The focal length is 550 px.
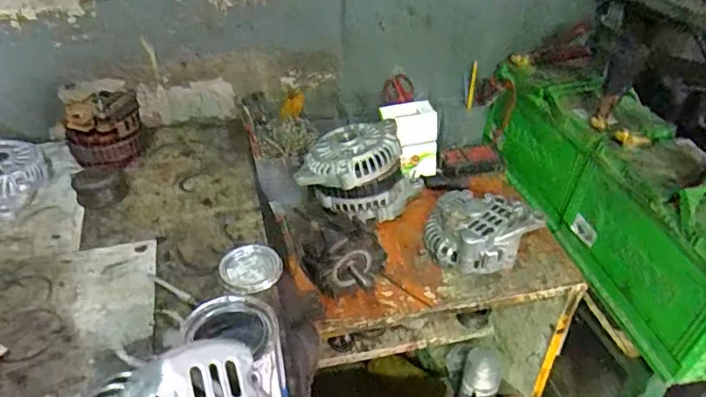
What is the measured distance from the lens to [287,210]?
87.0cm

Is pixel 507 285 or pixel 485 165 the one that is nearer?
pixel 507 285

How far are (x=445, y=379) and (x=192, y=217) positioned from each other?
659mm

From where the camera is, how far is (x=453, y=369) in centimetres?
110.8

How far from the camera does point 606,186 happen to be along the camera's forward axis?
2.671 ft

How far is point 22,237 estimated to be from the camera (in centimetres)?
71.6

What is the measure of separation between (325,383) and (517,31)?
0.79 m

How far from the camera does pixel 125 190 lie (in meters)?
0.82

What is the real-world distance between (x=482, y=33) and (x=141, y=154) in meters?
0.65

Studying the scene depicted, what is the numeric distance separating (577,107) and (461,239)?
37.9 centimetres

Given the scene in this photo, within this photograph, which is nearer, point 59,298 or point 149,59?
point 59,298

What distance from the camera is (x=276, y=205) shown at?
2.840 feet

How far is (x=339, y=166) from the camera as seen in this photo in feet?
2.56

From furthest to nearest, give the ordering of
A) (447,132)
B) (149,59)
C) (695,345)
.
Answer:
(447,132) → (149,59) → (695,345)

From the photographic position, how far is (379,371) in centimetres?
113.0

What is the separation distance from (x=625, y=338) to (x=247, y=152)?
0.63 metres

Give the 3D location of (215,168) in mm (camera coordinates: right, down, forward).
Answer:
(-216, -47, 858)

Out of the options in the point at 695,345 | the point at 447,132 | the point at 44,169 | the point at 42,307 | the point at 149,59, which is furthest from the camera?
the point at 447,132

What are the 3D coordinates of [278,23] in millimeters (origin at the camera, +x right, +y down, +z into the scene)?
(-128, -299, 934)

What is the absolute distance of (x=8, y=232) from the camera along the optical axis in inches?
28.59

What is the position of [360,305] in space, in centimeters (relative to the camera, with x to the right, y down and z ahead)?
(1.0, 14.2, 72.7)

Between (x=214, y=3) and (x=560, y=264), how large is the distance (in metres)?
0.67

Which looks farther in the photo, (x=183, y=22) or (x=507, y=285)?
(x=183, y=22)
